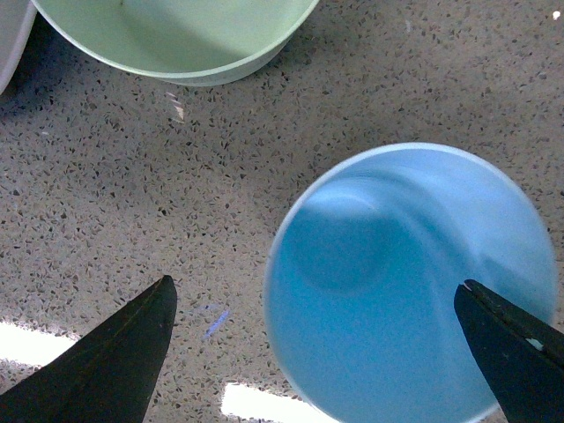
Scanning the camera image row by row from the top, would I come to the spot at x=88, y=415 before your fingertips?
no
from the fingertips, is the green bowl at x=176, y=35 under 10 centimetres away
no
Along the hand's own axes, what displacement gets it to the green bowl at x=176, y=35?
left: 5.9 centimetres, up: 6.1 centimetres, forward: 11.1 centimetres
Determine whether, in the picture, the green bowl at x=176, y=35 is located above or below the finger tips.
above
